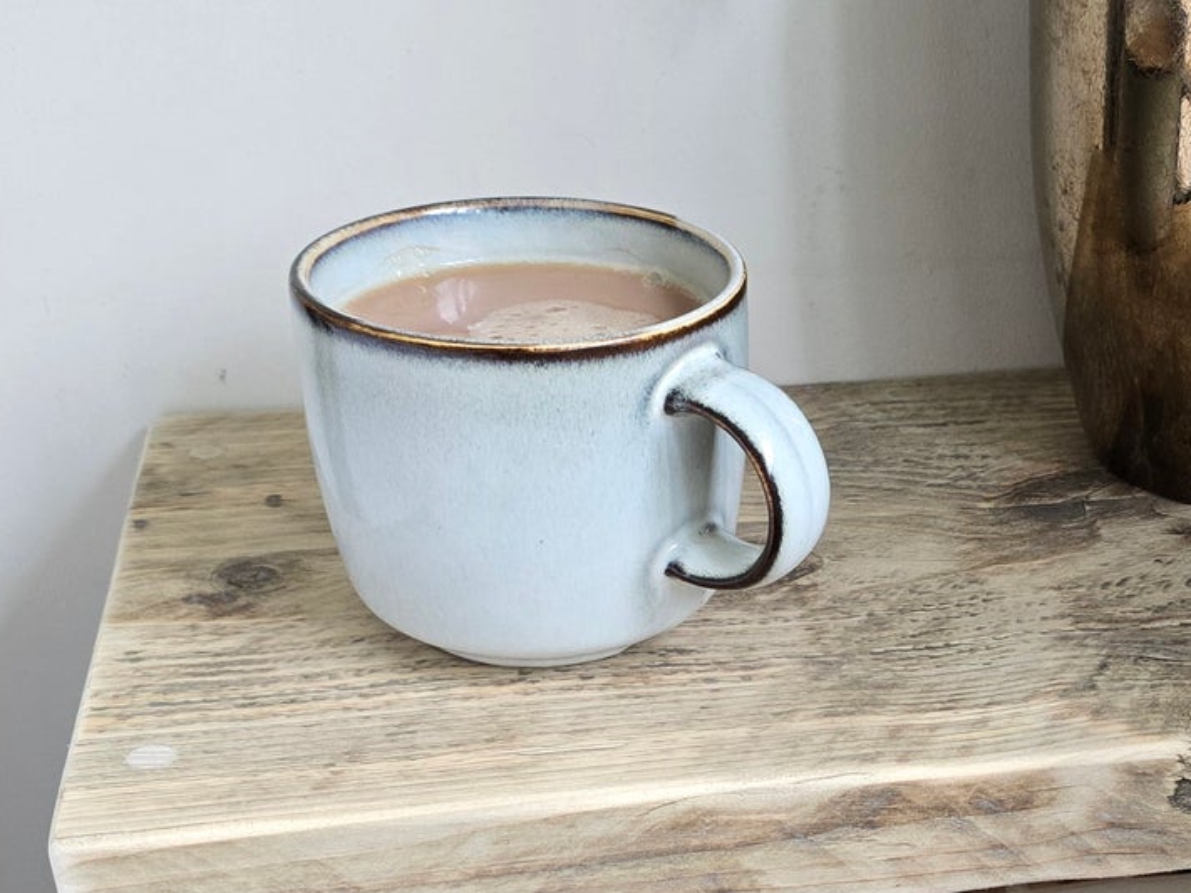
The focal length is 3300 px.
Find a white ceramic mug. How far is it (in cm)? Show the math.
Pixel: (548, 441)
Edge pixels: (305, 354), (814, 533)
Size in the image = sqrt((814 - 305)^2 + (533 - 354)^2) = 540 px
True size ≈ 10.0 cm
Depth = focal length * true size / size in the image = 3300 * 10.0 / 540 = 61.1 cm
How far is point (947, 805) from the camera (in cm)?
60.9
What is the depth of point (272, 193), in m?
0.72
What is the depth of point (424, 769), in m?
0.60
